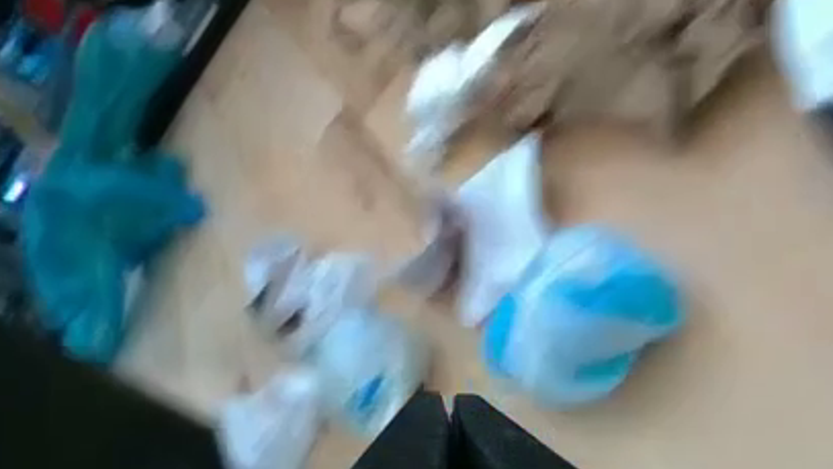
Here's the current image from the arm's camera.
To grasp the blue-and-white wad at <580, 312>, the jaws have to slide right.
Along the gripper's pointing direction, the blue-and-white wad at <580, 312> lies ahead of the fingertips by 6.0 centimeters.
